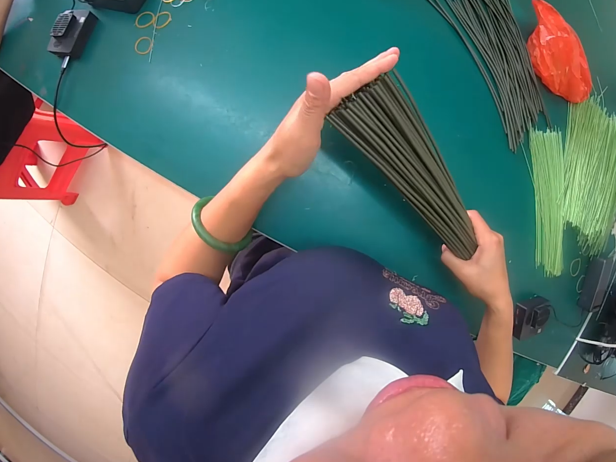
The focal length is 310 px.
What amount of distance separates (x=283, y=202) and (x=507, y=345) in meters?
0.382

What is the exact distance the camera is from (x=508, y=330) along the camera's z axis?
34.3 cm

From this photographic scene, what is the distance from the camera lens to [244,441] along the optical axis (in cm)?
14.2

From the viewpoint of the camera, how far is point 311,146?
255 millimetres

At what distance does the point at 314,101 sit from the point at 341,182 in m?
0.193

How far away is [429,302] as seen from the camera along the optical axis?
0.306m

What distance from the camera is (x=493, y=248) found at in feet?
1.073

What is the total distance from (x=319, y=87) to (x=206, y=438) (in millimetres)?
242

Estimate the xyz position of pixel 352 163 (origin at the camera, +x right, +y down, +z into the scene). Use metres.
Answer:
(0.060, -0.090, 0.401)

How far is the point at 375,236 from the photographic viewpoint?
41.9 centimetres

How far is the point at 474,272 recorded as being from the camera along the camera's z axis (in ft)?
1.112

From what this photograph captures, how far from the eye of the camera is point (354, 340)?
9.22 inches

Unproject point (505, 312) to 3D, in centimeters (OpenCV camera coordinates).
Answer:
(26.2, 11.5, 33.6)

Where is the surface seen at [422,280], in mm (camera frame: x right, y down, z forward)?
(173, 77, 436)

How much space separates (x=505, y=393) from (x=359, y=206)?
0.379 meters

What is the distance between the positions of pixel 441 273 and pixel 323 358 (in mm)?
309

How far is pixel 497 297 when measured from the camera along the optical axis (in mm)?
331

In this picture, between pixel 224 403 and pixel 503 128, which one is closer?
pixel 224 403

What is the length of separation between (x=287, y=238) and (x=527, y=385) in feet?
2.616
